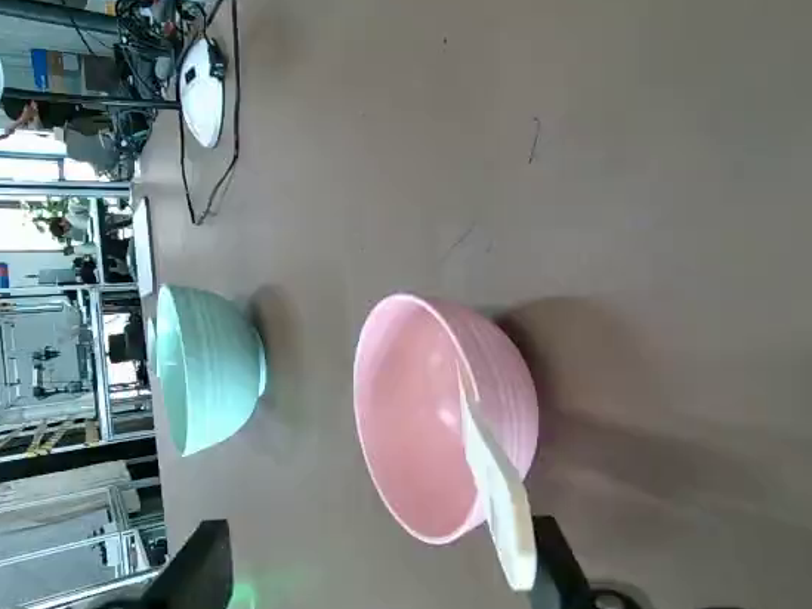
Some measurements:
Input: What left-right and up-down translation of the end effector aligns it with the pink bowl near 414,339, leaving depth alone?
Output: Move 0.008m right and 0.029m up.
Input: Along the approach direction, how far is the pink bowl near 414,339 past the fingertips?
Output: Roughly 0.165m.
